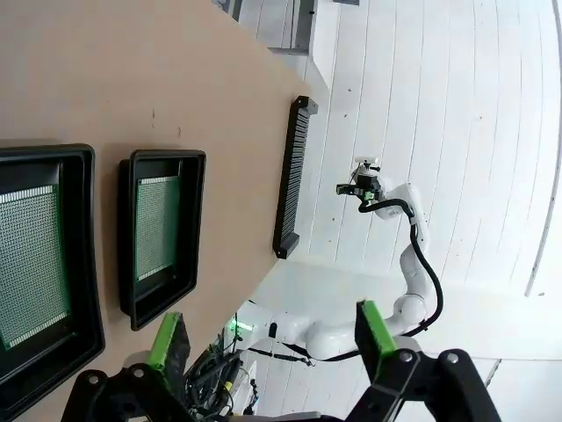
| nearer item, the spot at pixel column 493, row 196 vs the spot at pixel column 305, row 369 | The spot at pixel column 493, row 196 |
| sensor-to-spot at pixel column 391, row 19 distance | 1.8 m |
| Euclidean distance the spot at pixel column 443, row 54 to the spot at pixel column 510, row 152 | 0.8 m |
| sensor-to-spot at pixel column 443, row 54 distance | 1.7 m |
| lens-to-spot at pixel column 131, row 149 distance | 0.3 m |
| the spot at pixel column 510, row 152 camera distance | 1.7 m |
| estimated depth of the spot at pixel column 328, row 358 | 1.0 m |
